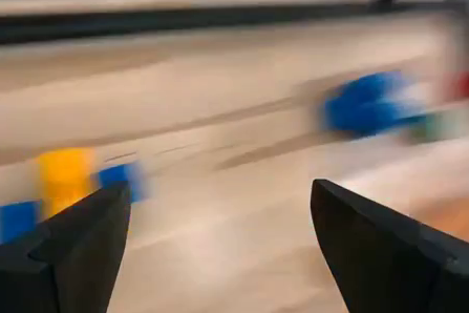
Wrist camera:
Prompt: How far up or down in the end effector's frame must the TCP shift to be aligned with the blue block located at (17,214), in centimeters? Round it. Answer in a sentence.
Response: The TCP, moving up or down in the end effector's frame to center on the blue block located at (17,214), needs to go 8 centimeters down.

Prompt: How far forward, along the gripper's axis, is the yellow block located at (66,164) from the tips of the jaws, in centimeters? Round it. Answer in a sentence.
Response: Along where the gripper points, the separation between its tips and the yellow block located at (66,164) is 11 centimeters.

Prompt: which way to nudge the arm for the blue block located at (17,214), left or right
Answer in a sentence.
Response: To grasp the blue block located at (17,214), the jaws have to slide left.

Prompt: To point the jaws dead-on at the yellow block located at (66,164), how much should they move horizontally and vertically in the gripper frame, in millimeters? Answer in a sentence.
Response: The in-plane displacement from the gripper axis to the yellow block located at (66,164) amounts to 95 millimeters left and 39 millimeters down.

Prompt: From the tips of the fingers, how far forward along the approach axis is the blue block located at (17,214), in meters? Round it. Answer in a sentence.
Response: The blue block located at (17,214) lies ahead of the gripper tips, along the gripper axis, by 0.11 meters.

